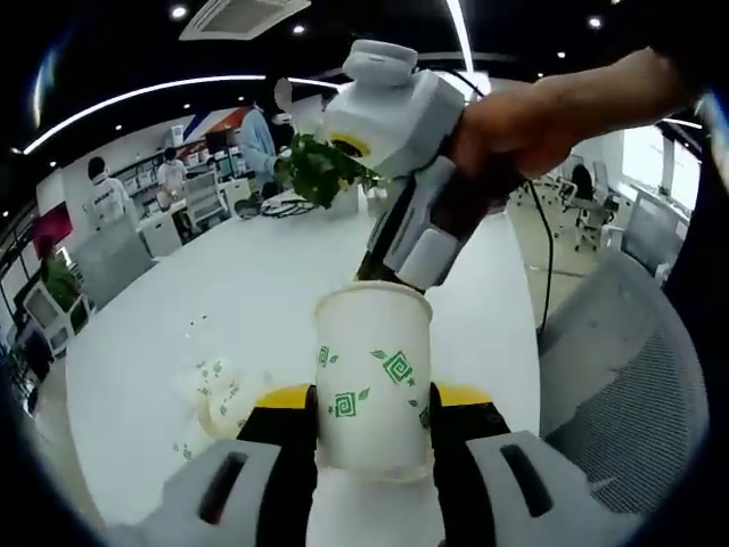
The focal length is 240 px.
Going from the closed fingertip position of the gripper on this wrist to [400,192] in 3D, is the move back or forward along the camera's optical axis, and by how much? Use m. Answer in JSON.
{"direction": "forward", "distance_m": 0.031}

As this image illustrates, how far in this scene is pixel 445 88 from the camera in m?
0.10

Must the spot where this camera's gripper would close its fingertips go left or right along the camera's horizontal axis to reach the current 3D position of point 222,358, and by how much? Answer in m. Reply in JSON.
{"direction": "left", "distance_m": 0.193}

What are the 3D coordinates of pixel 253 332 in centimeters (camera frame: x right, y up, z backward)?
(-20.1, -10.2, -37.4)

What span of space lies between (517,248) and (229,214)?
3.10 meters

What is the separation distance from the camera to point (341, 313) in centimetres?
10.4

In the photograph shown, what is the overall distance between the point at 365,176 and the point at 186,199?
100.40 inches

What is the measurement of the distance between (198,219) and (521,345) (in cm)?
309.5

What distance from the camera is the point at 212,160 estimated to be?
3283mm

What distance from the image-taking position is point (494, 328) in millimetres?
333

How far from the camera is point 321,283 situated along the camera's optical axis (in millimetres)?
486

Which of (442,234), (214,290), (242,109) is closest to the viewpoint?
(442,234)

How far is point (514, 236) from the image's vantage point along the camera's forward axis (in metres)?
0.59

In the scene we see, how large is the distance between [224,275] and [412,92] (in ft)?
2.02

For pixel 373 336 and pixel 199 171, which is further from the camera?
pixel 199 171

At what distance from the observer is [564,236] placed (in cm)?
219.2

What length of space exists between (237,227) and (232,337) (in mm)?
683

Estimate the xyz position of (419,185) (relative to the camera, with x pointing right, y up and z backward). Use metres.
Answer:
(0.029, 0.050, -0.129)

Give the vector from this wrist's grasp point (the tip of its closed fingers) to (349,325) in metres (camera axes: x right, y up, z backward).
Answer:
(-0.006, 0.028, 0.024)

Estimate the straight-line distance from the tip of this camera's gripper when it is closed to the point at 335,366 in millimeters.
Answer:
33

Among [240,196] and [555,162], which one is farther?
[240,196]

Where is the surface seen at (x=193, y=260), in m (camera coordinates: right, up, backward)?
(-0.612, 0.044, -0.670)

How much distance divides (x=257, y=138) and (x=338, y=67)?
4.49m

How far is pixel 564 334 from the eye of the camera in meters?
0.28

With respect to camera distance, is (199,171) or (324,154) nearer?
(324,154)

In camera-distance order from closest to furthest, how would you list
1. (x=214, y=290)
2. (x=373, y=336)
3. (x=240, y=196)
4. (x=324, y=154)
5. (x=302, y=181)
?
(x=373, y=336) < (x=214, y=290) < (x=324, y=154) < (x=302, y=181) < (x=240, y=196)

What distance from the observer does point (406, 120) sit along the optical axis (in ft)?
0.34
